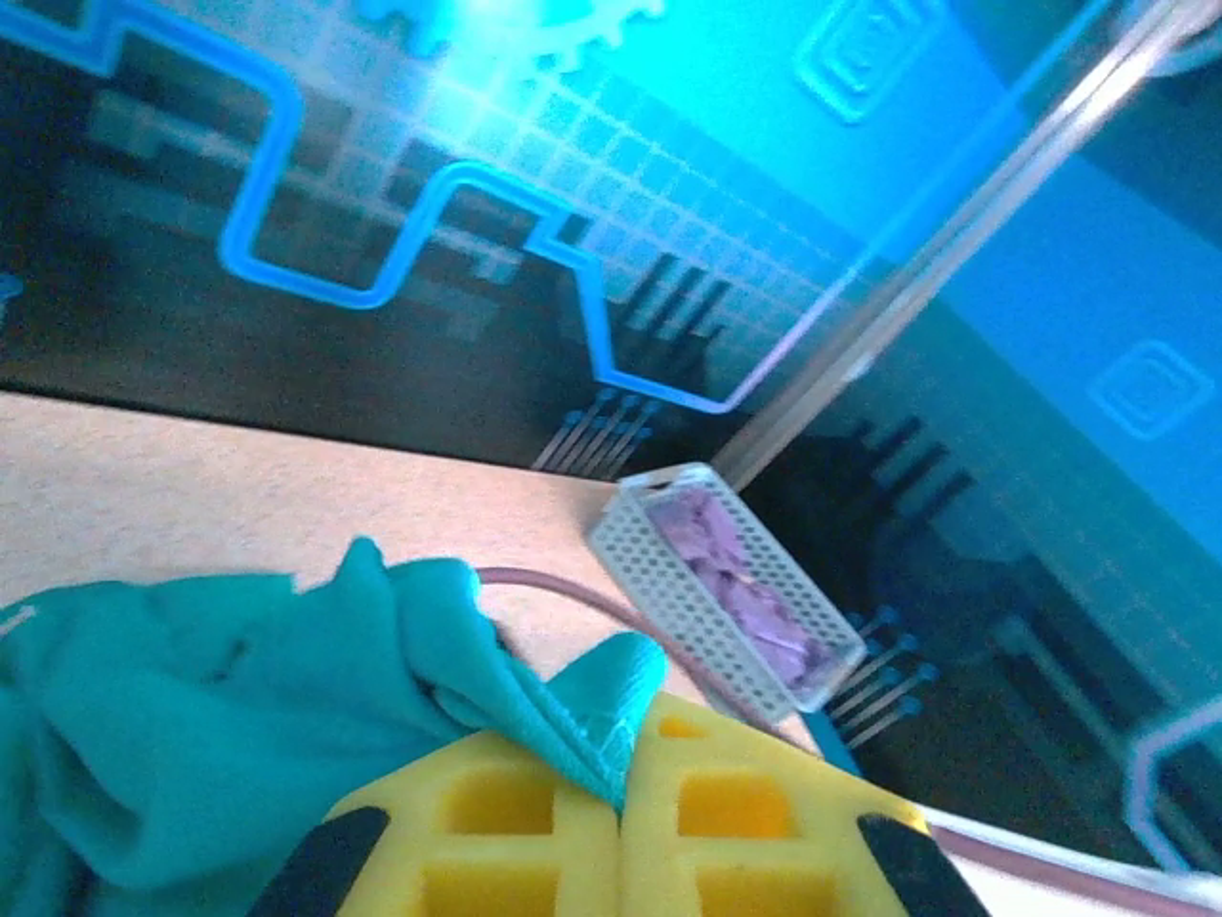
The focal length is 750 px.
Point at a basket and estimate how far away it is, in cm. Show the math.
Pixel: (634, 553)
Edge pixels: (625, 480), (820, 704)
Apparent size = sqrt((820 - 625)^2 + (704 - 480)^2) = 297 px
True size: about 29.8 cm
Distance from the camera = focal length * true size / apparent size = 750 * 29.8 / 297 = 75.3 cm
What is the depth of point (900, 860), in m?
0.057
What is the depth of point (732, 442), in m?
0.990
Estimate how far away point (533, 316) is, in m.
0.691
